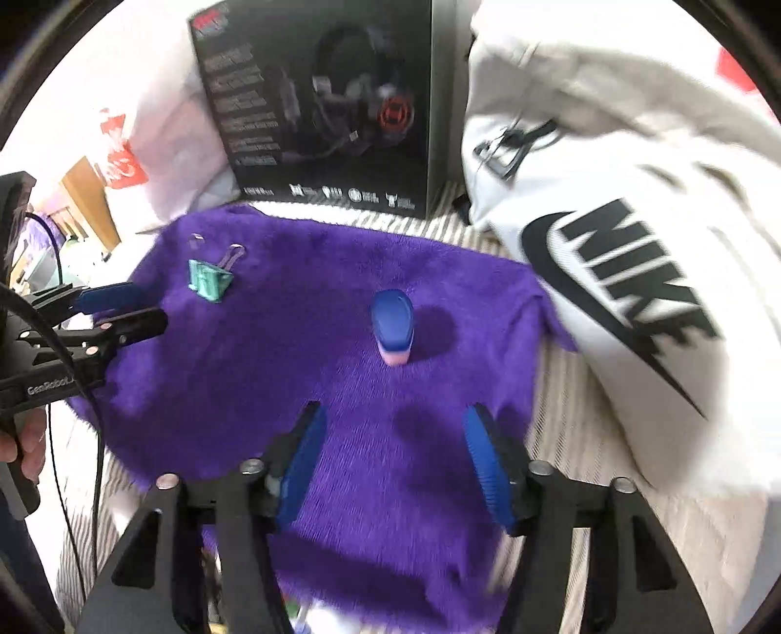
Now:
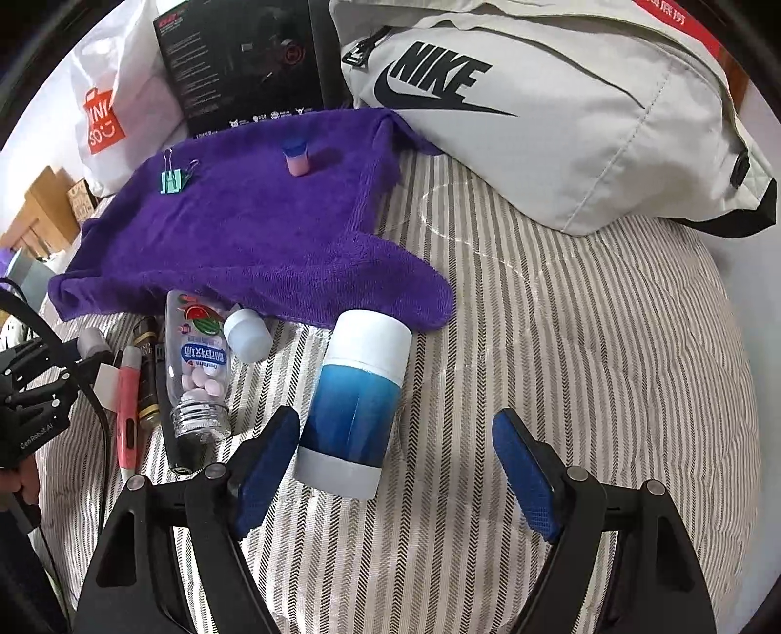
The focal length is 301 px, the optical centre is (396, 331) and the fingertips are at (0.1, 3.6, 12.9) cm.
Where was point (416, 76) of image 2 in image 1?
[603, 267]
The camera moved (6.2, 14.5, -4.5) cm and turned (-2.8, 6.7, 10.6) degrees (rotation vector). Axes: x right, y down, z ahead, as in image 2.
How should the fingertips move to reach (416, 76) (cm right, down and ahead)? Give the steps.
Same point in image 1: (603, 267)
Lens distortion: too large to triangulate
Depth by eye ≈ 17.0 cm
Right of the camera ≈ 1.5 cm
Down from the camera ≈ -19.8 cm
From the fingertips = (right, down, depth) - fingertips = (1.5, -19.8, 17.0) - (0.1, 3.6, 12.9) = (1.4, -23.4, 4.1) cm
Between the fingers? no
